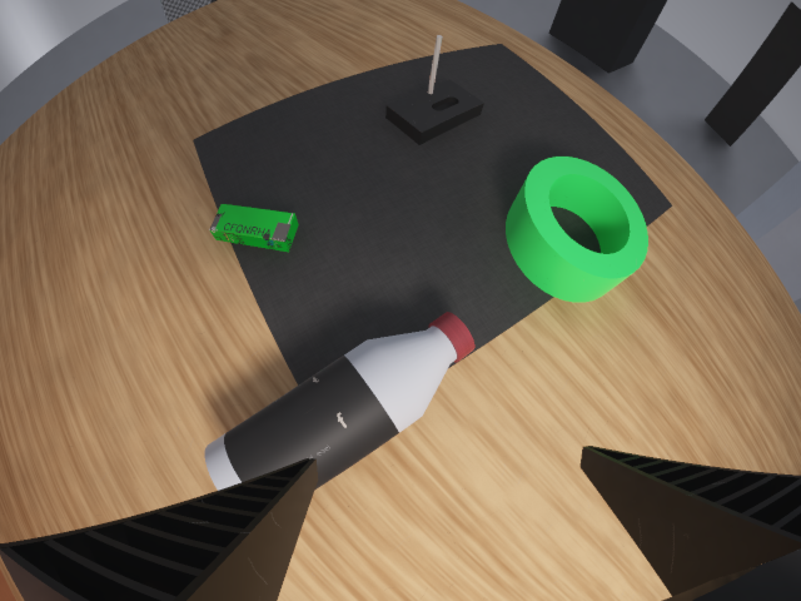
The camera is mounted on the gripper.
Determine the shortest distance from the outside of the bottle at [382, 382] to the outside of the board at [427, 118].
0.179 meters.

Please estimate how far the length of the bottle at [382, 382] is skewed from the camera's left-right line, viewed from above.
36°.

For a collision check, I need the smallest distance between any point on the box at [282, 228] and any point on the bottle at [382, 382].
0.100 meters.

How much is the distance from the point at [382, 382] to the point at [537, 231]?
0.151 meters.

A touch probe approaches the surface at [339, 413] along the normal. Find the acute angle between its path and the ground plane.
86°.

